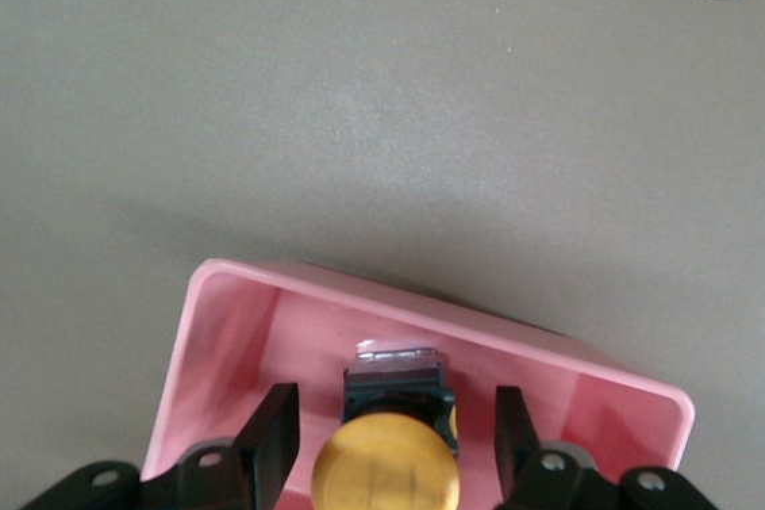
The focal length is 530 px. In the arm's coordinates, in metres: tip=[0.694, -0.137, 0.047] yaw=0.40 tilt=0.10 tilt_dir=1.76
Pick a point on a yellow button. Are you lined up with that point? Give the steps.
Yellow button: pixel (387, 480)
Going straight down, the gripper lands at: (400, 413)
Offset right in the picture ≈ -0.002 m
Offset up in the picture ≈ -0.006 m
Picture right, in the arm's axes = (cos(yaw), sin(yaw)) = (cos(0.40), sin(0.40)) = (0.921, 0.389)
Picture up, in the arm's axes = (-sin(yaw), cos(yaw)) = (-0.389, 0.921)
Move = offset right · picture right + offset up · picture up = -0.002 · (0.921, 0.389) + (-0.006) · (-0.389, 0.921) = (0.000, -0.006) m
New position = tip + move = (0.694, -0.137) + (0.000, -0.006) = (0.694, -0.143) m
Distance to move = √(0.000² + (-0.006)²) = 0.006 m
Lined up (within 0.02 m)? 0.006 < 0.02, so yes
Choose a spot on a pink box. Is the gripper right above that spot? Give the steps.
Pink box: pixel (227, 342)
Going straight down, the gripper lands at: (400, 413)
Offset right in the picture ≈ -0.055 m
Offset up in the picture ≈ 0.021 m
Picture right, in the arm's axes = (cos(yaw), sin(yaw)) = (cos(0.40), sin(0.40)) = (0.921, 0.389)
Picture up, in the arm's axes = (-sin(yaw), cos(yaw)) = (-0.389, 0.921)
Move = offset right · picture right + offset up · picture up = -0.055 · (0.921, 0.389) + 0.021 · (-0.389, 0.921) = (-0.059, -0.002) m
New position = tip + move = (0.694, -0.137) + (-0.059, -0.002) = (0.635, -0.139) m
Distance to move = √((-0.059)² + (-0.002)²) = 0.059 m
Lined up (within 0.02 m)? 0.059 ≥ 0.02, so no
